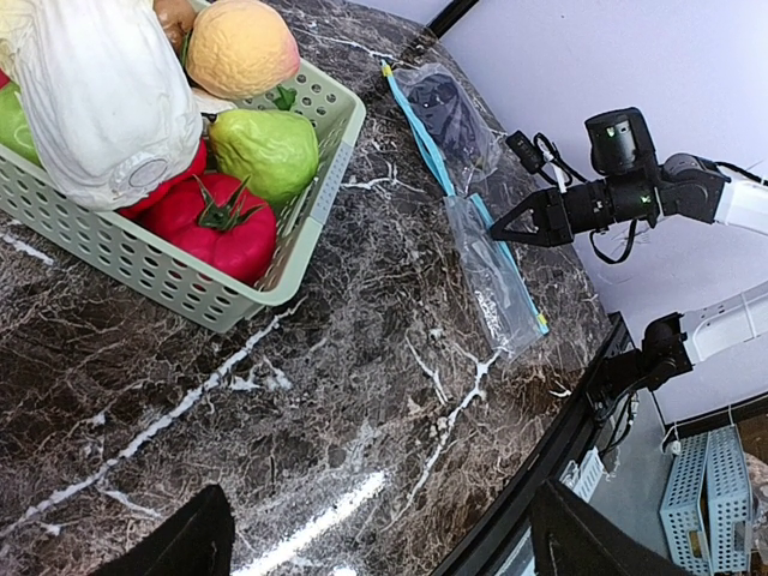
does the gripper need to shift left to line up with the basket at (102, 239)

Yes

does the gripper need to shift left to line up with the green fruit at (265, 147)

Yes

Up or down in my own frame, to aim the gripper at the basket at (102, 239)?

up

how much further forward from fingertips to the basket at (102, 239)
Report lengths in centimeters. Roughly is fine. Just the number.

12

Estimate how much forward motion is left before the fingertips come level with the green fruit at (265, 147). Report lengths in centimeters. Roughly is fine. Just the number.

18

